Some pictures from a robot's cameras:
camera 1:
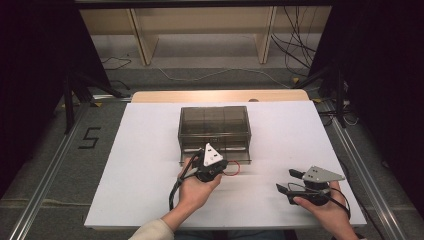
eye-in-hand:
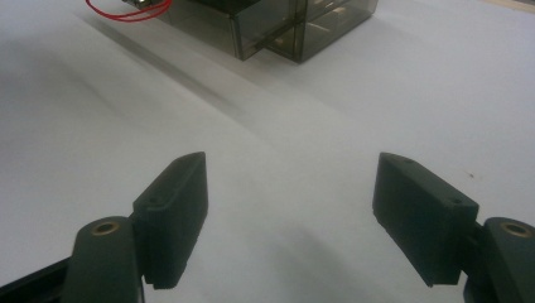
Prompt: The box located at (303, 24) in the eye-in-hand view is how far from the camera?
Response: 21.3 centimeters

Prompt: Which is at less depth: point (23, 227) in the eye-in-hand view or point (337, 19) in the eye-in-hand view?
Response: point (23, 227) in the eye-in-hand view

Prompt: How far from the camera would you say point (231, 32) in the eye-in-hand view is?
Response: 17.0 centimeters

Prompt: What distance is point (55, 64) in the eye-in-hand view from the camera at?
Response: 23.9 centimeters

